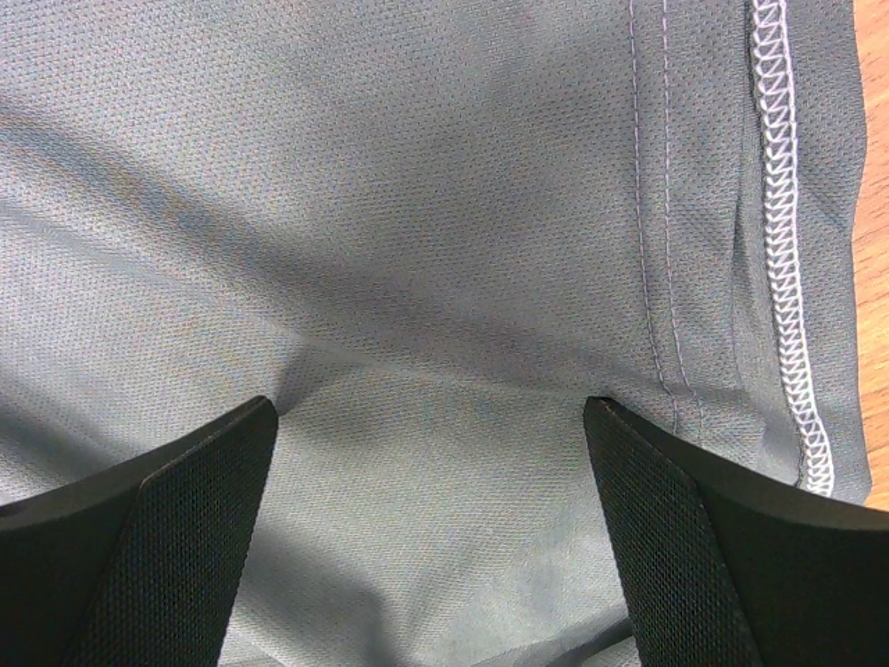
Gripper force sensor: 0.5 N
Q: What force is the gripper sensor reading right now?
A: 0.5 N
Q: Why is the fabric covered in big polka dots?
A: It isn't; the fabric is plain, with only a fine woven or knitted texture.
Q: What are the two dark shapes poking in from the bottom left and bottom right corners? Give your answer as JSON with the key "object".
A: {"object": "gripper fingers"}
Q: How far is it, along the gripper's heading, from the fingertips to the grey cloth at 445,210 in centimeters?
A: 2.4 centimetres
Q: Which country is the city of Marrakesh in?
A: Morocco
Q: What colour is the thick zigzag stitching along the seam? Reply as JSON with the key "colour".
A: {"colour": "white"}
